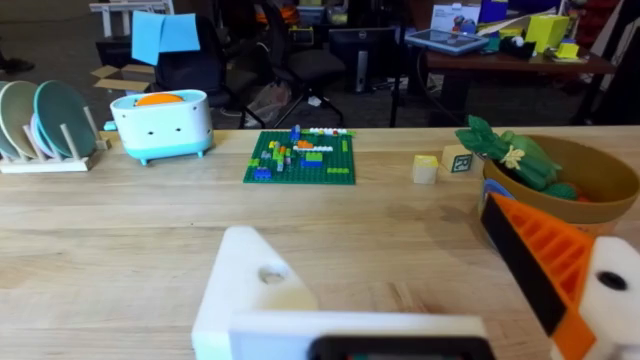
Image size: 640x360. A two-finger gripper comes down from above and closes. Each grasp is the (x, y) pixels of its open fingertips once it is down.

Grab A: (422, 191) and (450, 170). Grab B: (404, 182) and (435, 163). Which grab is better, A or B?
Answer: B

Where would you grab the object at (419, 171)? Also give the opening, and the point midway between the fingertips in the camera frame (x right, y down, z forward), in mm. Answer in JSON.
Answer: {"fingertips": [[397, 173], [449, 174]], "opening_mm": 76, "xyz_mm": [154, -13, 528]}

